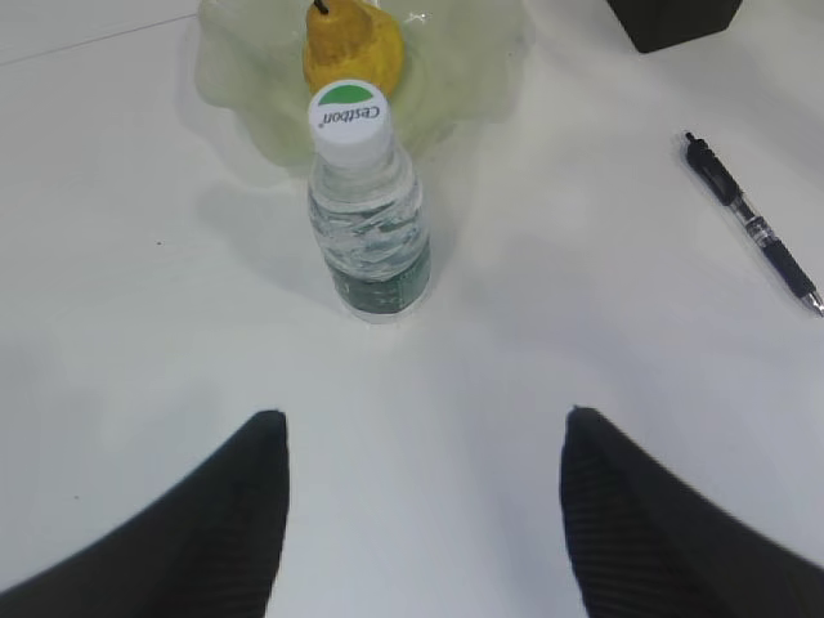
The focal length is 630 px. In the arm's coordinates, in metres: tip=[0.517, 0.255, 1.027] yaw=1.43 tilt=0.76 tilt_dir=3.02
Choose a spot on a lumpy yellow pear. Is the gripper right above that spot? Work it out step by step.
Lumpy yellow pear: pixel (353, 37)
Where the gripper would land: (423, 517)
Error right in the picture ≈ -0.045 m
Error up in the picture ≈ 0.276 m
Picture right, in the arm's axes = (cos(yaw), sin(yaw)) = (cos(1.43), sin(1.43)) = (0.140, 0.990)
Picture up, in the arm's axes = (-sin(yaw), cos(yaw)) = (-0.990, 0.140)
Move = error right · picture right + error up · picture up = -0.045 · (0.140, 0.990) + 0.276 · (-0.990, 0.140) = (-0.280, -0.006) m
Goal = tip + move = (0.517, 0.255) + (-0.280, -0.006) = (0.237, 0.249) m
Length of the move = √((-0.280)² + (-0.006)²) = 0.280 m
Lined up (within 0.02 m)? 0.280 ≥ 0.02, so no
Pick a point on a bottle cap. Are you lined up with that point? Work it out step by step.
Bottle cap: pixel (350, 119)
Where the gripper would land: (423, 517)
Error right in the picture ≈ -0.028 m
Error up in the picture ≈ 0.134 m
Picture right, in the arm's axes = (cos(yaw), sin(yaw)) = (cos(1.43), sin(1.43)) = (0.140, 0.990)
Picture up, in the arm's axes = (-sin(yaw), cos(yaw)) = (-0.990, 0.140)
Move = error right · picture right + error up · picture up = -0.028 · (0.140, 0.990) + 0.134 · (-0.990, 0.140) = (-0.137, -0.009) m
Goal = tip + move = (0.517, 0.255) + (-0.137, -0.009) = (0.380, 0.246) m
Length of the move = √((-0.137)² + (-0.009)²) = 0.137 m
Lined up (within 0.02 m)? 0.137 ≥ 0.02, so no
